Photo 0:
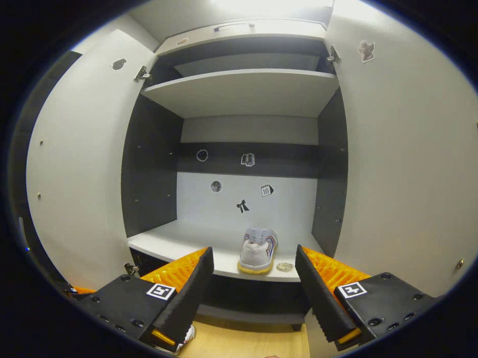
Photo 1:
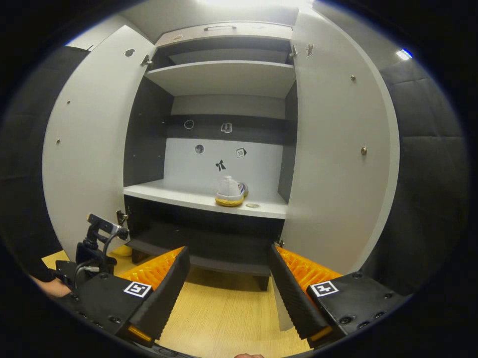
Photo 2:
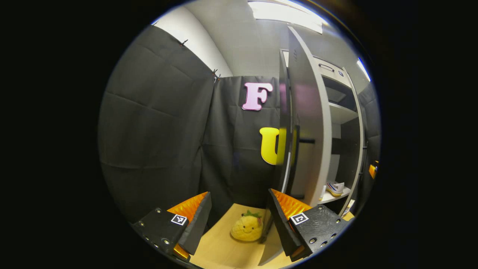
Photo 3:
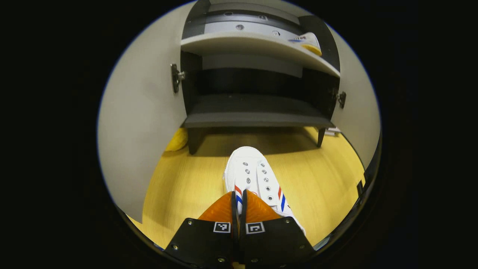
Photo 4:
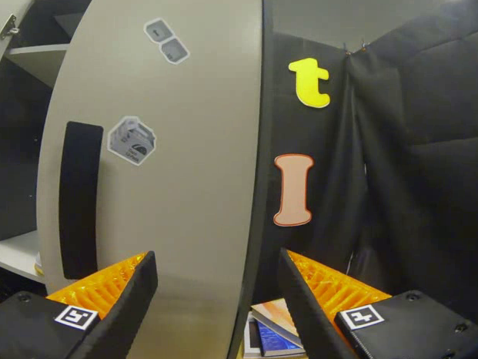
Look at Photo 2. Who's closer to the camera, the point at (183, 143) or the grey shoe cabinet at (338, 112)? The grey shoe cabinet at (338, 112) is closer.
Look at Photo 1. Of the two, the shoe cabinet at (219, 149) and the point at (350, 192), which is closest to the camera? The point at (350, 192), it seems.
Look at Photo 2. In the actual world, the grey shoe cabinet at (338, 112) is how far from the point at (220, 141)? Roughly 0.978 m.
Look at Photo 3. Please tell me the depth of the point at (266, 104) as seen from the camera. 0.328 m.
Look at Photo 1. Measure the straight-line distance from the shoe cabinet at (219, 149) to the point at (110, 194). Estimated: 0.428 m.
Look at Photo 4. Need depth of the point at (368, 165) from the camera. Roughly 0.910 m from the viewpoint.
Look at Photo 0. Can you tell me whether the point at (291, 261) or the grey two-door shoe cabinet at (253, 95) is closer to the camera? The point at (291, 261) sits closer.
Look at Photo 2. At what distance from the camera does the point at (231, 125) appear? That's 1.123 m.
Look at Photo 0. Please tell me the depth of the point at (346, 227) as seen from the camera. That's 0.207 m.
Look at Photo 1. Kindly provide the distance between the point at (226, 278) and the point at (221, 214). Close to 0.276 m.
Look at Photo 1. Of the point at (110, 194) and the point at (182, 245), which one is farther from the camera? The farther one is the point at (182, 245).
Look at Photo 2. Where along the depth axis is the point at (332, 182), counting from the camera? The point at (332, 182) sits about 0.491 m away.
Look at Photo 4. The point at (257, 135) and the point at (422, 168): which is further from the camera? It would be the point at (422, 168).
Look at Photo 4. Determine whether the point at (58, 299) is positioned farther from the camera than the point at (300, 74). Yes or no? no
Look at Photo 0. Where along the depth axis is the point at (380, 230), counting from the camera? The depth is 0.119 m.
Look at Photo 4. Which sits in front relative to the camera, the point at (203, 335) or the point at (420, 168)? That would be the point at (203, 335).
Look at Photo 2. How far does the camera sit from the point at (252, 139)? Close to 1.036 m.
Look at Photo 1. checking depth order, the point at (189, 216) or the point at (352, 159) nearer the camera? Pretty sure it's the point at (352, 159).
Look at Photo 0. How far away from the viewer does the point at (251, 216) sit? 0.512 m or so.
